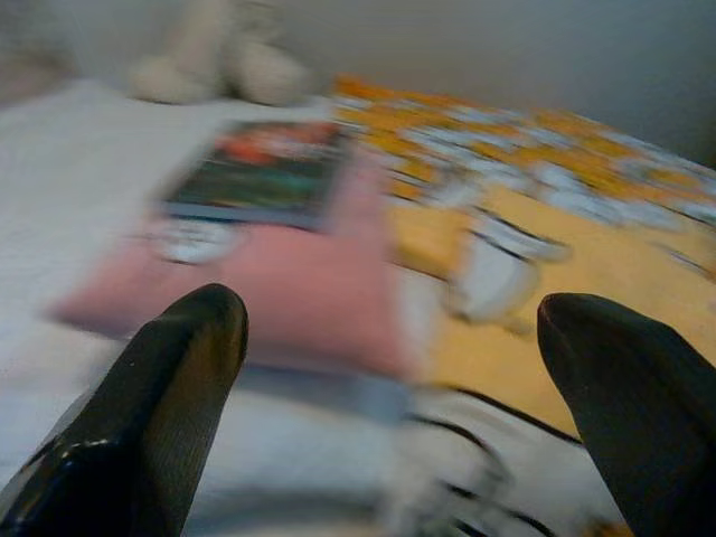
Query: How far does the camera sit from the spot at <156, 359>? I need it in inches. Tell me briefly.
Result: 2.6 inches from the camera.
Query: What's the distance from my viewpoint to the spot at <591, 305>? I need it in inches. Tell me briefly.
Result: About 3.5 inches.
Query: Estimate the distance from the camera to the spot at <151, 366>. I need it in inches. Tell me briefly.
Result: 2.6 inches.
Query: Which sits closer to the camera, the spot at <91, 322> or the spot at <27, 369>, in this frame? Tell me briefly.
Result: That would be the spot at <91, 322>.
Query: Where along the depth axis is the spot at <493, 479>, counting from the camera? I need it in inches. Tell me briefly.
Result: Maybe 13.2 inches.
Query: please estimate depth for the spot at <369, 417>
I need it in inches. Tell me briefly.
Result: Somewhere near 14.4 inches.
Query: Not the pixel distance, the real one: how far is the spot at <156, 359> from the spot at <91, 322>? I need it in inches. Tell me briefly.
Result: It's about 11.3 inches.
